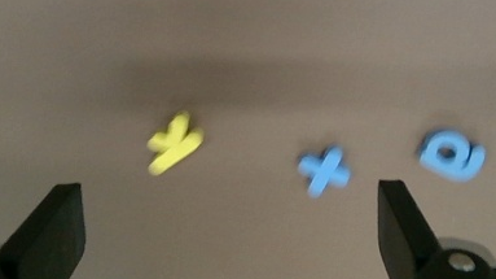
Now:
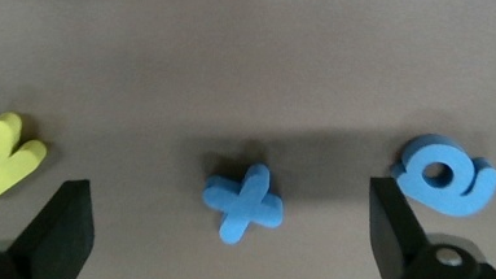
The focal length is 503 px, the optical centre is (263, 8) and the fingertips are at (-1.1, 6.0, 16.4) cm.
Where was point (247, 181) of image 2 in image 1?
[327, 157]
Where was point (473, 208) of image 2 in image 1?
[467, 176]
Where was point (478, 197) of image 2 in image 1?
[471, 168]
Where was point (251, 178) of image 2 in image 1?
[329, 154]
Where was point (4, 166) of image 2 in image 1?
[177, 147]
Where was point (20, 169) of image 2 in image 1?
[186, 148]
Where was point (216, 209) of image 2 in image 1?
[305, 175]
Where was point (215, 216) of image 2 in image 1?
[304, 180]
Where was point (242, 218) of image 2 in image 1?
[322, 181]
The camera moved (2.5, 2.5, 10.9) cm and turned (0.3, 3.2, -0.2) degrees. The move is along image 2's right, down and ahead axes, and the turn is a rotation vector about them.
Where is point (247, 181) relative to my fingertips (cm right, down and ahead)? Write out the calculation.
In image 1: (327, 157)
Lens distortion: small
Corrected for the turn = (327, 157) rotated by (-0.3, -3.2, 0.2) degrees = (298, 159)
Shift in x = 298 - 247 = 51 px
Pixels from centre = 298 - 263 = 35 px
Depth = (focal length * move right - pixels from centre * move ahead) / shift = (503 * 2.5 - 35 * 10.9) / 51 = (1257.5 - 381.5) / 51 = 876 / 51 = 17.2 cm
Right of the camera = (x - centre x) * depth / focal length = (247 - 263) * 17.2 / 503 = -0.5 cm
Down from the camera = (y - centre y) * depth / focal length = (181 - 8) * 17.2 / 503 = 5.9 cm
From the fingertips = (right, down, depth) - fingertips = (-0.5, 5.9, 17.2) - (-1.1, 6.0, 16.4) = (0.6, -0.1, 0.8) cm
Between the fingers? maybe
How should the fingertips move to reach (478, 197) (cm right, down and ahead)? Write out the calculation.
In image 1: (471, 168)
Lens distortion: small
Corrected for the turn = (471, 168) rotated by (-0.3, -3.2, 0.2) degrees = (439, 168)
Shift in x = 439 - 478 = -39 px
Pixels from centre = 439 - 263 = 176 px
Depth = (focal length * move right - pixels from centre * move ahead) / shift = (503 * 2.5 - 176 * 10.9) / (-39) = (1257.5 - 1918.4) / (-39) = -660.9 / (-39) = 16.9 cm
Right of the camera = (x - centre x) * depth / focal length = (478 - 263) * 16.9 / 503 = 7.2 cm
Down from the camera = (y - centre y) * depth / focal length = (197 - 8) * 16.9 / 503 = 6.4 cm
From the fingertips = (right, down, depth) - fingertips = (7.2, 6.4, 16.9) - (-1.1, 6.0, 16.4) = (8.3, 0.4, 0.5) cm
Between the fingers? no
